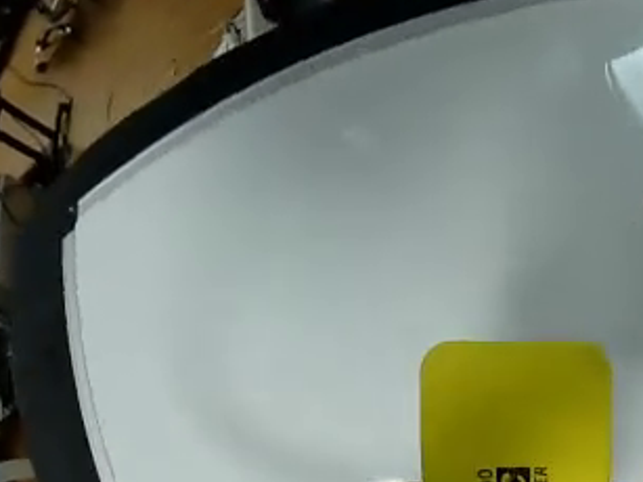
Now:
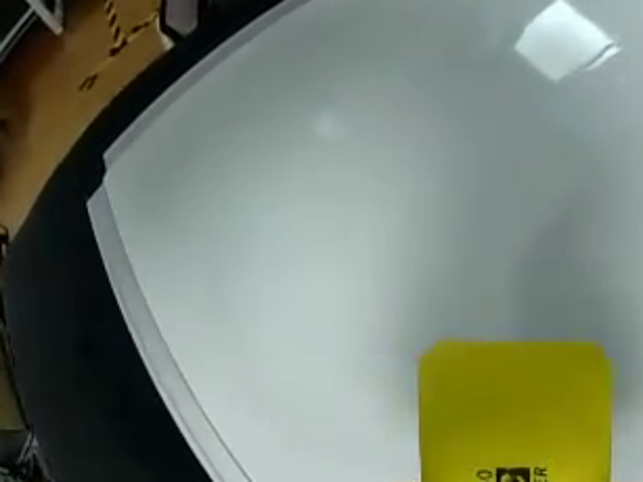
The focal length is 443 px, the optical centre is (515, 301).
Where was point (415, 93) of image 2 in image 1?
[270, 273]
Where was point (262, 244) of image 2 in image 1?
[150, 360]
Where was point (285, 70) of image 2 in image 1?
[195, 196]
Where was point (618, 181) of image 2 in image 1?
[403, 430]
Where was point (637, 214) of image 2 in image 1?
[408, 467]
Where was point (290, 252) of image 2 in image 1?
[163, 377]
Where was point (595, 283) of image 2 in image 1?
out of view
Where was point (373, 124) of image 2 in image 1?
[233, 294]
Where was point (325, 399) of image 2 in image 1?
out of view
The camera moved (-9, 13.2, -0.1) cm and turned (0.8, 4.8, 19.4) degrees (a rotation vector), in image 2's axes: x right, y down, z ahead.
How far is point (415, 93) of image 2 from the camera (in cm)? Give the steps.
Match in image 1: (270, 273)
Lens distortion: too large to triangulate
Estimated depth ≈ 18.9 cm
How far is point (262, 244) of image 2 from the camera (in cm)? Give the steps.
Match in image 1: (150, 360)
Lens distortion: too large to triangulate
Estimated depth ≈ 17.1 cm
